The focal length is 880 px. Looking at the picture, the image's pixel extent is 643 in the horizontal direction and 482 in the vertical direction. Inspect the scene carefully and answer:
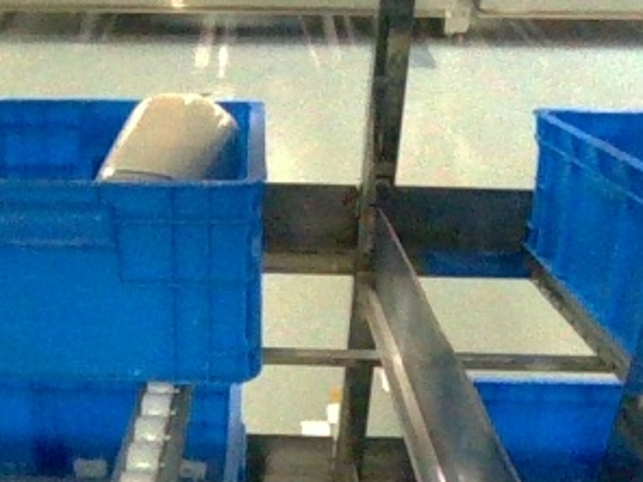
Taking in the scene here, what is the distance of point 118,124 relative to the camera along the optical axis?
1.026m

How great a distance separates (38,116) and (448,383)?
0.611 meters

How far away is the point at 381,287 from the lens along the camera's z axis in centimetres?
95.6

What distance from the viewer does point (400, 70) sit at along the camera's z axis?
3.182ft

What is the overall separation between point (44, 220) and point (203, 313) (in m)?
0.137

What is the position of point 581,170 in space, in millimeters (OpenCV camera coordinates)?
(260, -71, 903)

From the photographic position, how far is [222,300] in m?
0.659

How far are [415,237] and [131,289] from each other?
0.505 meters

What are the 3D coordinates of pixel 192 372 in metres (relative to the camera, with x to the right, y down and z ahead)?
(-0.102, 0.103, 0.674)

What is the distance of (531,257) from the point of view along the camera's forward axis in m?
1.061

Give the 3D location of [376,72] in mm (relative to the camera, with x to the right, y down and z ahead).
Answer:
(59, -185, 969)

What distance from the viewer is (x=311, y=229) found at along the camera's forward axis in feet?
3.532

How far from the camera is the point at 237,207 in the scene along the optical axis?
631mm

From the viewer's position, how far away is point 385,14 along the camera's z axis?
0.945m

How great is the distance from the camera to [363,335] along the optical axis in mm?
960
